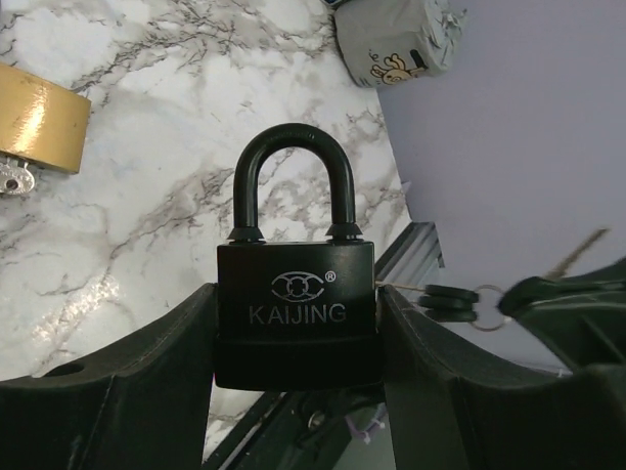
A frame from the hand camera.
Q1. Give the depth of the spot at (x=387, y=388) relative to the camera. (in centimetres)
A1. 11.9 cm.

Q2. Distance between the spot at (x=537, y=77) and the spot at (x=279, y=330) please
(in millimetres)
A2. 533 mm.

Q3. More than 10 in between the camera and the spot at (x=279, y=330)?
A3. Nope.

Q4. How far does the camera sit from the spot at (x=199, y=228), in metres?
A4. 0.347 m.

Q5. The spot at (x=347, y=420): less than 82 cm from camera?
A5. Yep.

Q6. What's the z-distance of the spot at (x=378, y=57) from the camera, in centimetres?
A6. 48.0 cm.

